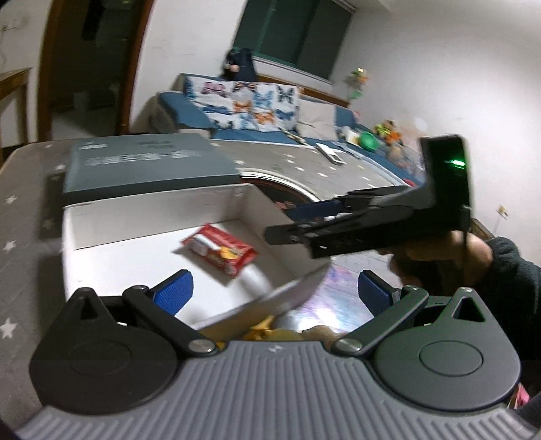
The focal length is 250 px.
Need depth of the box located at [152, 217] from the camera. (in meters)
About 0.31 metres.

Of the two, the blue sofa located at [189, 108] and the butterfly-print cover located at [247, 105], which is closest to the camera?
The blue sofa.

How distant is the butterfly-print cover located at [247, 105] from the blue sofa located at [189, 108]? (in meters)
About 0.74 metres.

